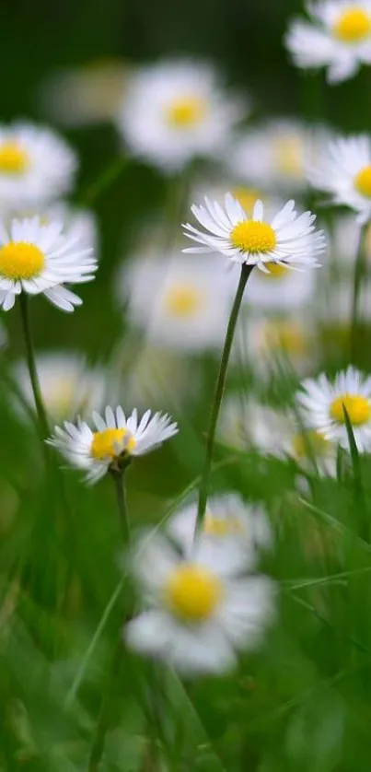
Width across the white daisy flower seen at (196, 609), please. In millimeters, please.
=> My estimate is 21 millimeters.
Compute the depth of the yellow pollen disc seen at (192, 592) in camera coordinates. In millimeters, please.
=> Its depth is about 296 millimeters.
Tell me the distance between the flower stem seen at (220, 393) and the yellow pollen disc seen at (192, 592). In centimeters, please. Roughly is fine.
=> ~5 centimeters
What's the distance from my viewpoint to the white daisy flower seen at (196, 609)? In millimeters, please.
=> Roughly 295 millimeters from the viewpoint.
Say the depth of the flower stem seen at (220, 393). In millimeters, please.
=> Close to 331 millimeters.
